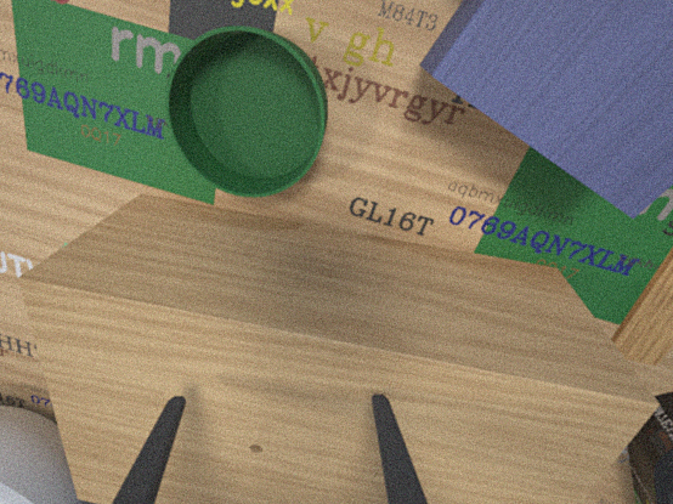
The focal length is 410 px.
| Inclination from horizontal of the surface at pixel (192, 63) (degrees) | 86 |
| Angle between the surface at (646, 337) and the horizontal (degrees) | 0 |
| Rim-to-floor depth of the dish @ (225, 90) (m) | 0.017 |
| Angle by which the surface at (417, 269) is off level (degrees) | 90 |
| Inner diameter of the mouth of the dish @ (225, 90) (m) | 0.051 |
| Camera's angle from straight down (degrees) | 28 |
